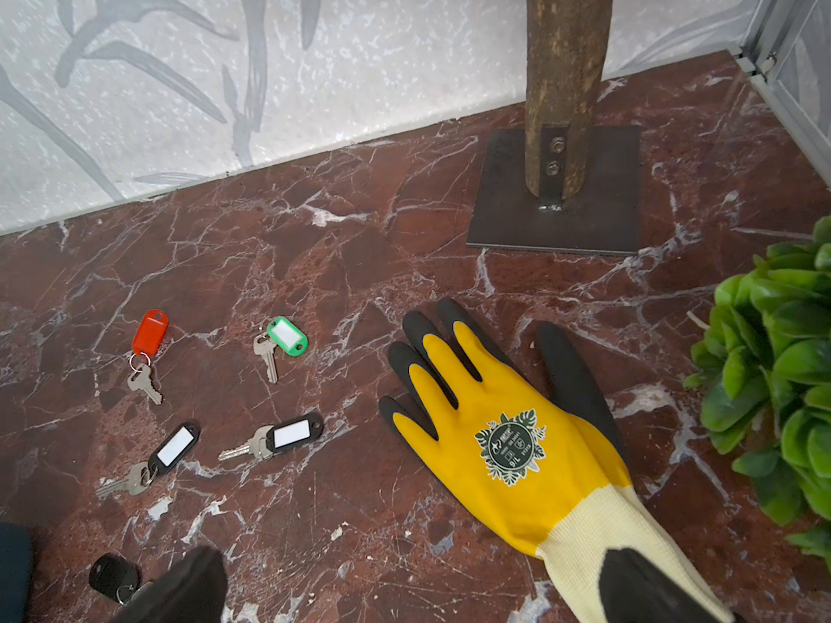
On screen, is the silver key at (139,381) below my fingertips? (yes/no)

no

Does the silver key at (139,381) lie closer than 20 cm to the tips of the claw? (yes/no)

no

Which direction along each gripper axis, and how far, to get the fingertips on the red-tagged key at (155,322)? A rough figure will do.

left: 26 cm / down: 8 cm / forward: 30 cm

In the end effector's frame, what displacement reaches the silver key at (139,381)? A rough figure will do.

left: 27 cm / down: 12 cm / forward: 26 cm

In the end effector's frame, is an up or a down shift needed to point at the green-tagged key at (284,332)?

down

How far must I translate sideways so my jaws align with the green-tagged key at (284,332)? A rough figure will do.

left: 12 cm

